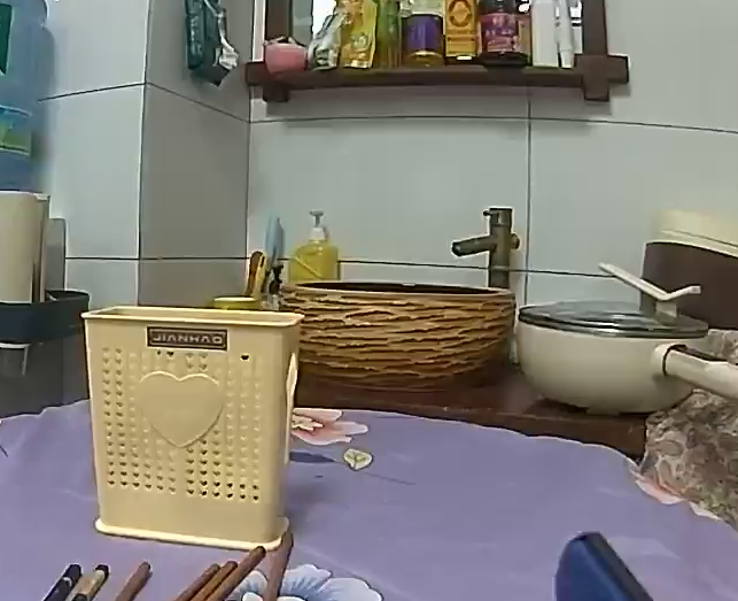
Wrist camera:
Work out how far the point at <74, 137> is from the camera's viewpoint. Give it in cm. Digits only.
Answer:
113.5
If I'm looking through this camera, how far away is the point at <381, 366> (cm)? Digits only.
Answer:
99.1
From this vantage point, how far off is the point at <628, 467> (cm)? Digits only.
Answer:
60.1
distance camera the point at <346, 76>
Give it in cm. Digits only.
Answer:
132.1
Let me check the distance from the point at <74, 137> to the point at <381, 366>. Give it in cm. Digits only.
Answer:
66.7
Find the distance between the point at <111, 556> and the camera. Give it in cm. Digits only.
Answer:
40.8
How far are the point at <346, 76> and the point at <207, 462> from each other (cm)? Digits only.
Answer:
103.4
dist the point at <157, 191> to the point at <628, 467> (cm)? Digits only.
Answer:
87.9
